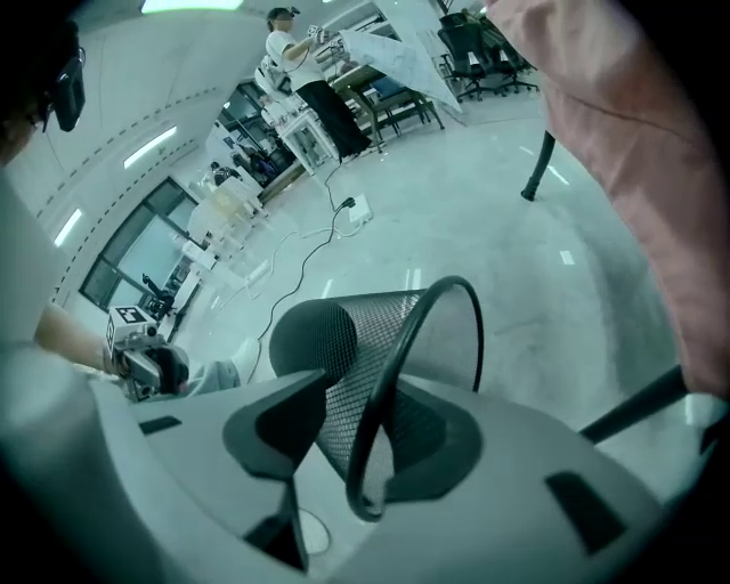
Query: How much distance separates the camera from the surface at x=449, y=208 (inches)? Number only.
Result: 18
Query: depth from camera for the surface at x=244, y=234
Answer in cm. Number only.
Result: 241
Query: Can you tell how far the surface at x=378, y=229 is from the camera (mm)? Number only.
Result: 595
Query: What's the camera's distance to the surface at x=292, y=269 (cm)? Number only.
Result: 78
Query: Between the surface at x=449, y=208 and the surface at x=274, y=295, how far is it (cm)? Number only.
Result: 77
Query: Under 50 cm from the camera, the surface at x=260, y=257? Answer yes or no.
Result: No
